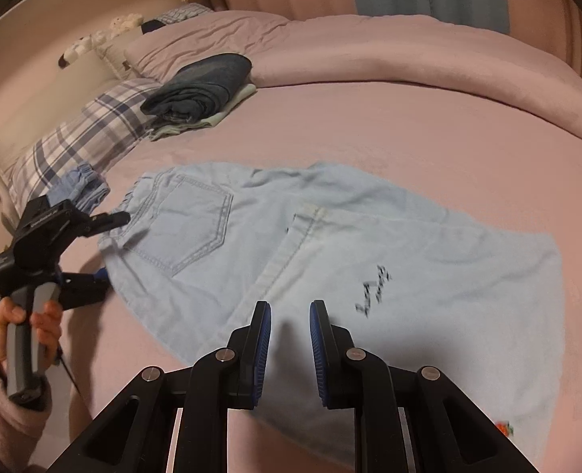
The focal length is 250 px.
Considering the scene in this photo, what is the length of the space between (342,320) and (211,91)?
48.5 cm

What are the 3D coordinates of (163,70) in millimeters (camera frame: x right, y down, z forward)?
(-431, -564, 610)

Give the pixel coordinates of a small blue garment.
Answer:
(79, 185)

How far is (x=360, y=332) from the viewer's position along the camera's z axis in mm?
132

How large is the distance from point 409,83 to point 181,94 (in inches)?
18.08

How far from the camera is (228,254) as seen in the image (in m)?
0.195

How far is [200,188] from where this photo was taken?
245 millimetres

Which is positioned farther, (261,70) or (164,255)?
(261,70)

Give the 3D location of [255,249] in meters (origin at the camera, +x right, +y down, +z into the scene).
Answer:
(-0.027, 0.010, 0.190)

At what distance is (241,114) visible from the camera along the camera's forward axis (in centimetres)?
44.3

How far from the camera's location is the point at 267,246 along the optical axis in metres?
0.187

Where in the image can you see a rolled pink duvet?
[413, 57]

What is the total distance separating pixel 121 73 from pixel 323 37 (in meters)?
0.758

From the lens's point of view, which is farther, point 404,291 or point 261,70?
point 261,70

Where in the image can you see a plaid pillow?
(73, 138)

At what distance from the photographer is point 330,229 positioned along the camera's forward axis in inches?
7.10

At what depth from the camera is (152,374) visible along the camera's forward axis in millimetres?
61

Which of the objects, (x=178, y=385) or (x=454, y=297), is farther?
(x=454, y=297)

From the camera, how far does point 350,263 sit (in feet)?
0.531

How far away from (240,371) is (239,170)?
0.691ft
